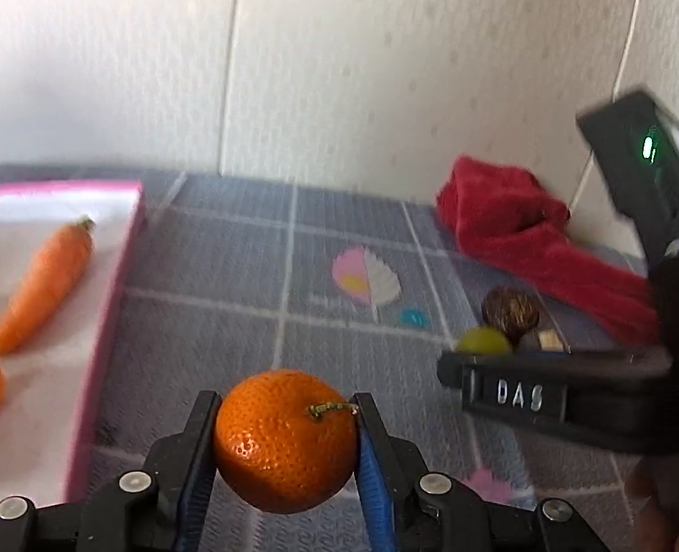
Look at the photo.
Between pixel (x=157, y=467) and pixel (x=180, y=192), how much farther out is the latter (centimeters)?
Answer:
25.4 cm
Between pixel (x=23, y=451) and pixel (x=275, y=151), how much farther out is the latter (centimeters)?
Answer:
25.2 cm
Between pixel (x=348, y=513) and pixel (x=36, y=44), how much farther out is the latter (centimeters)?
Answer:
12.3 cm
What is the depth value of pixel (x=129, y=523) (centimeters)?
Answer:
5.9 cm
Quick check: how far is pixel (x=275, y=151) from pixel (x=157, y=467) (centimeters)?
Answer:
34.2 cm
